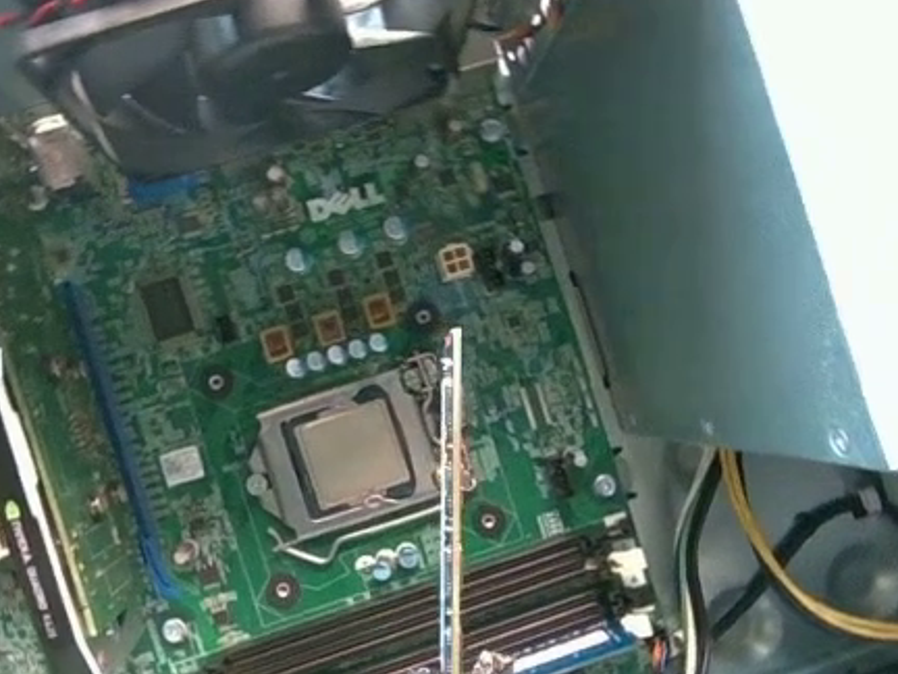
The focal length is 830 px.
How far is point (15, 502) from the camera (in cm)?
21.0
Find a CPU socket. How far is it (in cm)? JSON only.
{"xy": [346, 454], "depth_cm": 28.1}
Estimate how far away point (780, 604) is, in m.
0.308
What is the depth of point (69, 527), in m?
0.213
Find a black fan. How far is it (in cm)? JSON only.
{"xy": [308, 15], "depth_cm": 17.5}
